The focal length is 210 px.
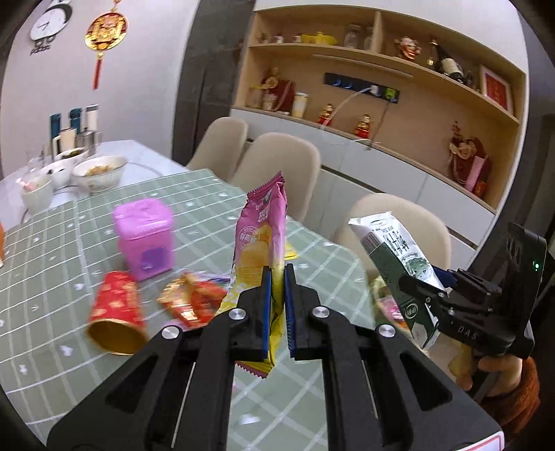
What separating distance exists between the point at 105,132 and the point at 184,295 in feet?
6.337

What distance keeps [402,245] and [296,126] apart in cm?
102.2

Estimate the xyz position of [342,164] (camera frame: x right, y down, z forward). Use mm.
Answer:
(335, -286, 1004)

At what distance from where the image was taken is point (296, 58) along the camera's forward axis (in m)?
1.183

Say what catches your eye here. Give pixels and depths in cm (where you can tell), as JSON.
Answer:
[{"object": "table", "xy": [52, 250]}, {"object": "pink chip bag", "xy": [260, 243], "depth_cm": 13.1}]

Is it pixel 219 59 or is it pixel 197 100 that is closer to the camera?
pixel 219 59

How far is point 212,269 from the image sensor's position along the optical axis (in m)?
0.319

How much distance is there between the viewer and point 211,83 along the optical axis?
1361 mm

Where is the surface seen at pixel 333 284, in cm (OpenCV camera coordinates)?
(9.9, 10.9, 34.3)

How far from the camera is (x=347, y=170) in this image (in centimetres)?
99.8

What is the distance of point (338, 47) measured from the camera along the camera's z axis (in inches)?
31.23

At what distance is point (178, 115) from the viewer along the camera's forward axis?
169.5 cm

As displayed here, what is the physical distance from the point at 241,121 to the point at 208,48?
34.02 inches

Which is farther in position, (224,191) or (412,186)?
(412,186)

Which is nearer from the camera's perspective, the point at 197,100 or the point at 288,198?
the point at 288,198

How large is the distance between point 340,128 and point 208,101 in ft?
3.375

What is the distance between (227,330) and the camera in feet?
0.208

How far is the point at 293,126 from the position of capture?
1088 millimetres
